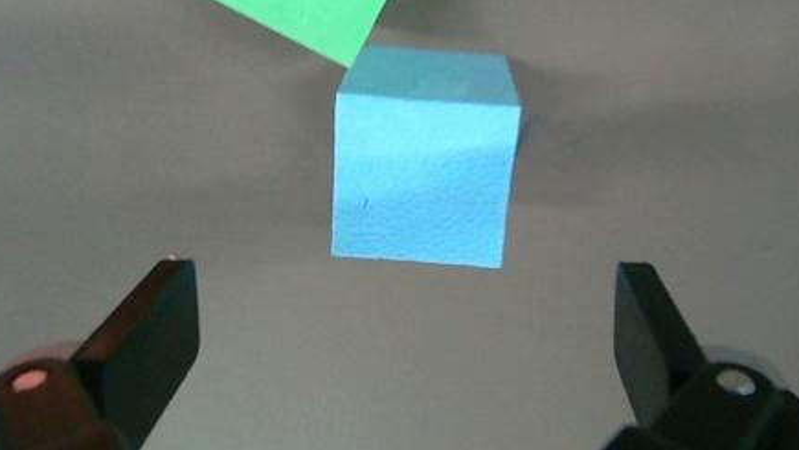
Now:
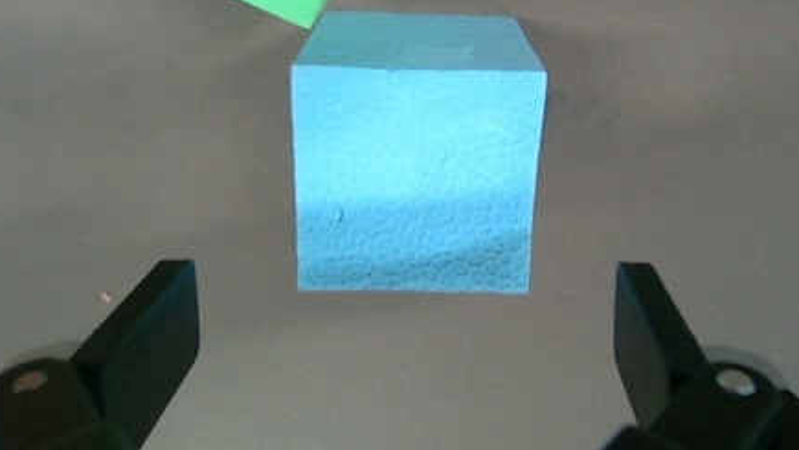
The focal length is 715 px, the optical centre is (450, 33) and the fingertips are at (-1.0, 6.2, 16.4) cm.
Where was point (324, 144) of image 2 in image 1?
[356, 150]
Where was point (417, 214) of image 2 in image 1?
[421, 205]
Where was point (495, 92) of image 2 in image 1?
[482, 119]
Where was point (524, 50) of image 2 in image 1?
[507, 87]
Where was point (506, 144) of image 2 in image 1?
[488, 157]
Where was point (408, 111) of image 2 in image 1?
[418, 130]
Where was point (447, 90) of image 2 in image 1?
[447, 117]
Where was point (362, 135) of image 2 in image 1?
[385, 145]
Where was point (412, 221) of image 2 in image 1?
[417, 210]
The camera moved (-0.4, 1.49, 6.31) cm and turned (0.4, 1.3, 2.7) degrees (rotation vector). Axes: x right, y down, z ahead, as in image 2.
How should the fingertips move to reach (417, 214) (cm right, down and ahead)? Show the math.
Same point in image 1: (421, 205)
Lens distortion: small
Without the rotation = (421, 205) rotated by (-0.4, -1.3, -2.7) degrees = (413, 212)
Parallax in x = 413 - 417 = -4 px, too small to triangulate
Estimated depth ~ 17.2 cm
Right of the camera = (x - centre x) * depth / focal length = (417 - 450) * 17.2 / 715 = -0.8 cm
Down from the camera = (y - centre y) * depth / focal length = (214 - 33) * 17.2 / 715 = 4.4 cm
From the fingertips = (right, down, depth) - fingertips = (-0.8, 4.4, 17.2) - (-1.0, 6.2, 16.4) = (0.2, -1.8, 0.8) cm
Between the fingers? maybe
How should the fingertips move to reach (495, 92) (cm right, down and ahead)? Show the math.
Same point in image 1: (482, 119)
Lens distortion: small
Without the rotation = (482, 119) rotated by (-0.4, -1.3, -2.7) degrees = (470, 123)
Parallax in y = 123 - 92 = 31 px
Pixels from centre = 123 - 33 = 90 px
Depth = (focal length * move down - pixels from centre * move ahead) / parallax = (715 * 1.49 - 90 * 6.31) / 31 = (1065.35 - 567.9) / 31 = 497.45 / 31 = 16.0 cm
Right of the camera = (x - centre x) * depth / focal length = (495 - 450) * 16.0 / 715 = 1.0 cm
Down from the camera = (y - centre y) * depth / focal length = (92 - 33) * 16.0 / 715 = 1.3 cm
From the fingertips = (right, down, depth) - fingertips = (1.0, 1.3, 16.0) - (-1.0, 6.2, 16.4) = (2.0, -4.9, -0.4) cm
Between the fingers? no
